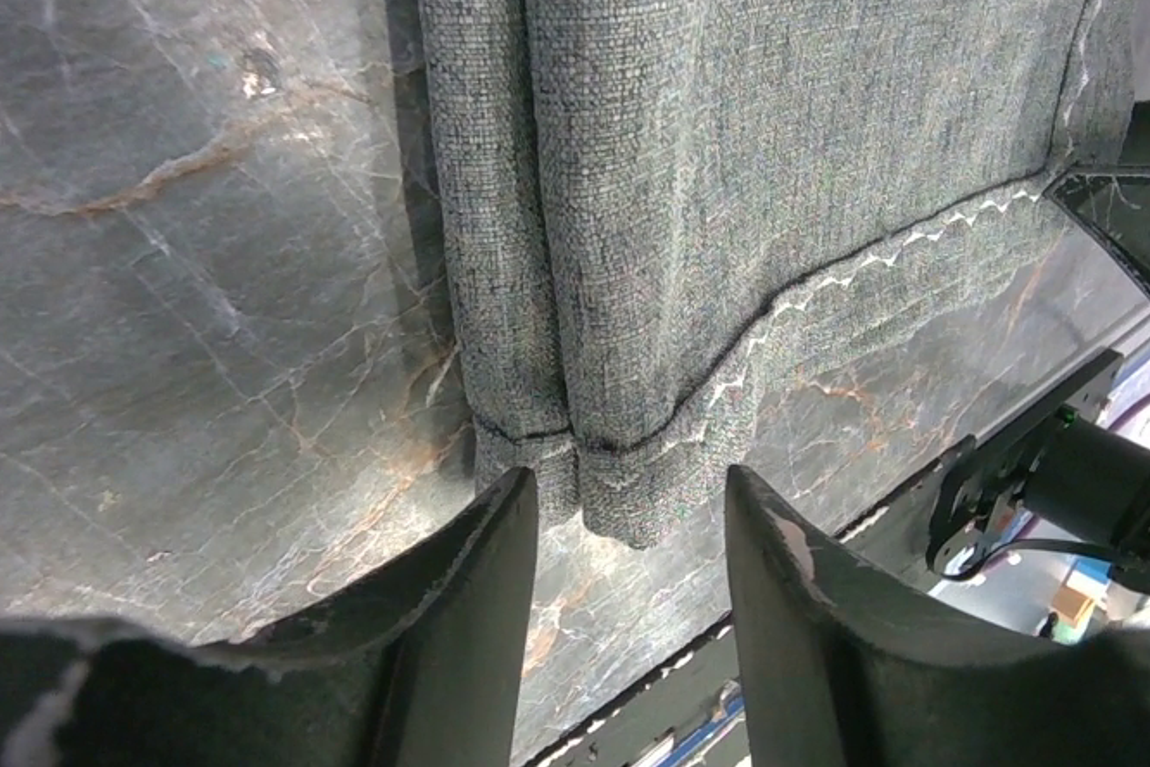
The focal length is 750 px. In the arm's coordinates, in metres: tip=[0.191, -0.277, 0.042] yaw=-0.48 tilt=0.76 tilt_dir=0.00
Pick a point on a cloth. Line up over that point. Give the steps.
Cloth: pixel (755, 152)
Where the gripper would land: (593, 457)
Gap right in the picture: about 0.059 m
Gap up in the picture: about 0.050 m
Picture right, in the arm's axes = (cos(yaw), sin(yaw)) = (cos(-0.48), sin(-0.48)) = (0.887, -0.462)
Picture up, in the arm's axes = (-sin(yaw), cos(yaw)) = (0.462, 0.887)
Move = gap right * picture right + gap up * picture up = 0.059 * (0.887, -0.462) + 0.050 * (0.462, 0.887) = (0.075, 0.017) m
New position = tip + move = (0.191, -0.277) + (0.075, 0.017) = (0.266, -0.260) m
Length of the move = sqrt(0.075^2 + 0.017^2) = 0.077 m
Lined up before the move (within 0.02 m)? 0.077 >= 0.02, so no
